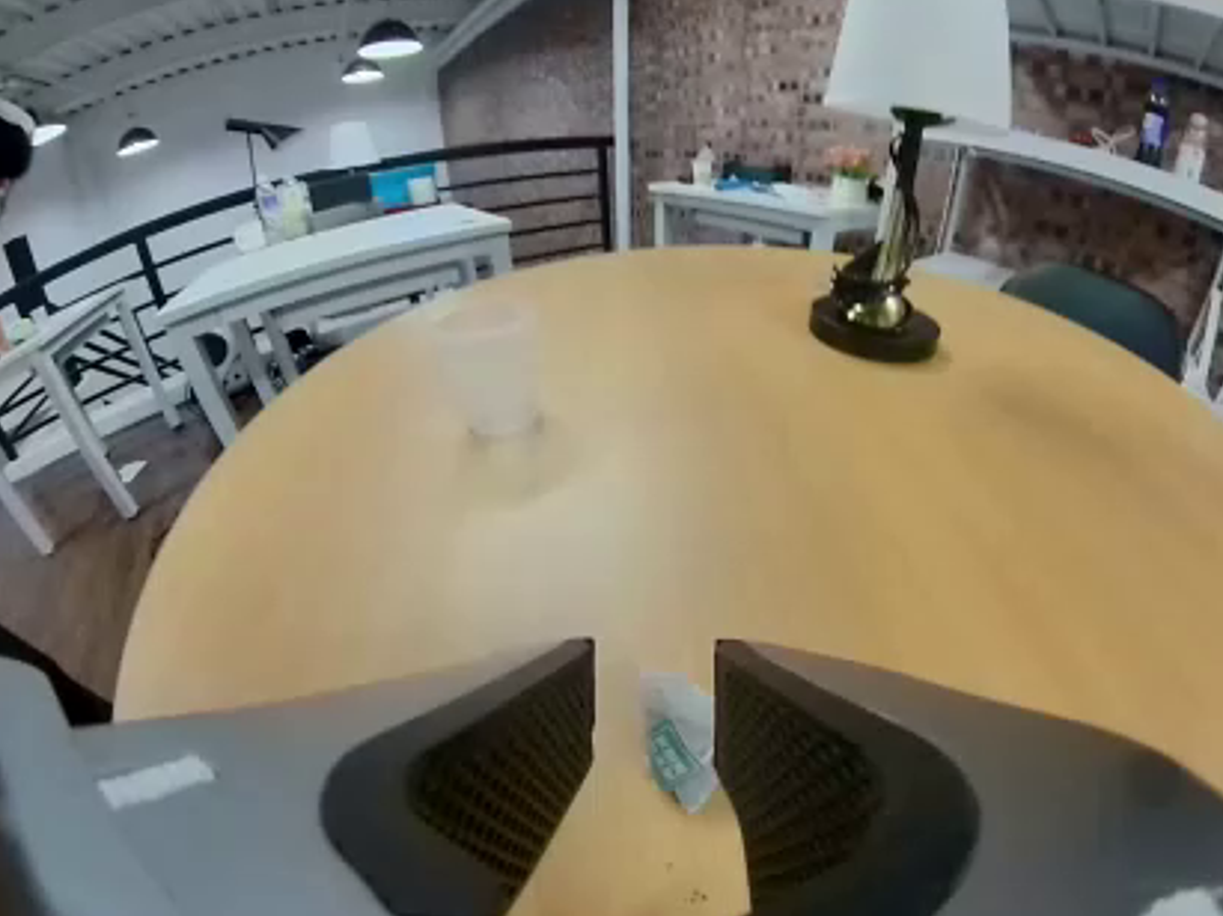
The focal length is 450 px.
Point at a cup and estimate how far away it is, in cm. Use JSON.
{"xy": [489, 340], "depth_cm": 24.6}
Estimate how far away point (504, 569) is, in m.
0.205
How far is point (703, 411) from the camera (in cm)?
31.9
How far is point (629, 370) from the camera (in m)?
0.374
